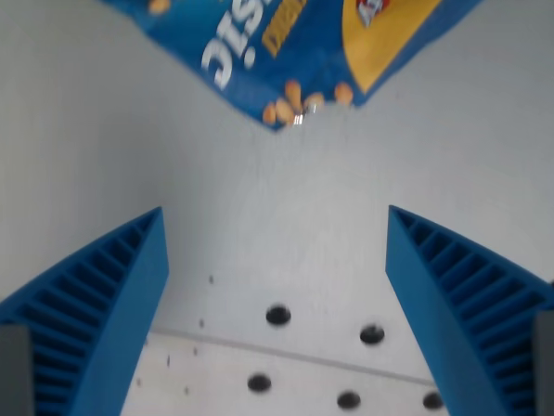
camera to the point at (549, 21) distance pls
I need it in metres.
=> 0.322 metres
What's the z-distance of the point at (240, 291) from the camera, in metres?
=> 0.391 metres
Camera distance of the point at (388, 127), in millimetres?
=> 344 millimetres
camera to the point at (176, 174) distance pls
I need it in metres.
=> 0.356 metres
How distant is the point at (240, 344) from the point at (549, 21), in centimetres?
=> 28.7 centimetres
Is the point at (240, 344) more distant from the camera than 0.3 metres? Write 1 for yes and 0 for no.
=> 1
